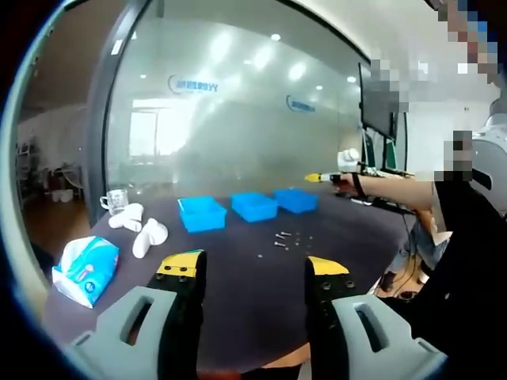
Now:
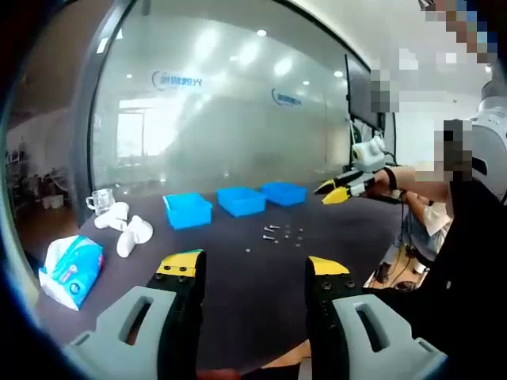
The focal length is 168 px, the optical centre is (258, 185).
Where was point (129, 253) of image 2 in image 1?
[145, 254]
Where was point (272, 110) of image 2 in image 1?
[285, 116]
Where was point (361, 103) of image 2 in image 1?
[374, 112]
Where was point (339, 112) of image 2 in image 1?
[352, 120]
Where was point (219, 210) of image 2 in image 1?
[233, 215]
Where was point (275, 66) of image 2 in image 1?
[288, 71]
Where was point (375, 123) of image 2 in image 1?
[386, 131]
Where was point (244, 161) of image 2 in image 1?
[257, 166]
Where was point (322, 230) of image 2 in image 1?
[331, 239]
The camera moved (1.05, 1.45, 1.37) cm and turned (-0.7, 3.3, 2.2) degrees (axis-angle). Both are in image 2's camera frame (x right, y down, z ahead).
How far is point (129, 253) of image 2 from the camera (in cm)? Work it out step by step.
Same point in image 1: (145, 254)
Lens distortion: too large to triangulate
Estimated depth ~ 24.3 cm
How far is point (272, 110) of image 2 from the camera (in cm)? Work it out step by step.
Same point in image 1: (285, 116)
Lens distortion: too large to triangulate
Estimated depth ~ 87.4 cm
